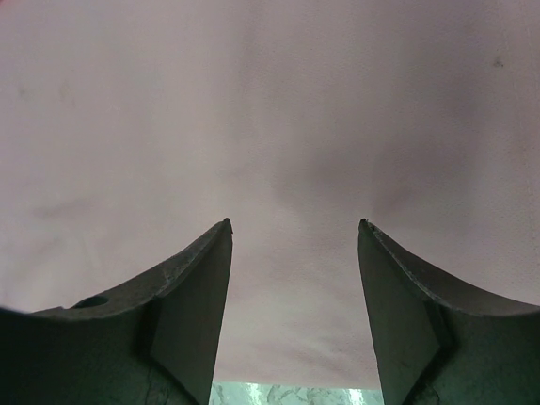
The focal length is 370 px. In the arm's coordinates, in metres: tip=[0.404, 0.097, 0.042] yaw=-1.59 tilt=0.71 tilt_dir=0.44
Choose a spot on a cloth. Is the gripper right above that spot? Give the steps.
Cloth: at (297, 96)
Spot straight below the gripper: (315, 210)
Gap right in the picture ≈ -0.008 m
Gap up in the picture ≈ 0.053 m
Picture right, in the arm's axes = (cos(yaw), sin(yaw)) = (cos(-1.59), sin(-1.59)) = (-0.019, -1.000)
Picture up, in the arm's axes = (-sin(yaw), cos(yaw)) = (1.000, -0.019)
Move = gap right × picture right + gap up × picture up = -0.008 × (-0.019, -1.000) + 0.053 × (1.000, -0.019) = (0.053, 0.007) m
New position = tip + move = (0.404, 0.097) + (0.053, 0.007) = (0.457, 0.104) m
Distance to move = √(0.053² + 0.007²) = 0.053 m
Lined up (within 0.02 m)? 0.053 ≥ 0.02, so no
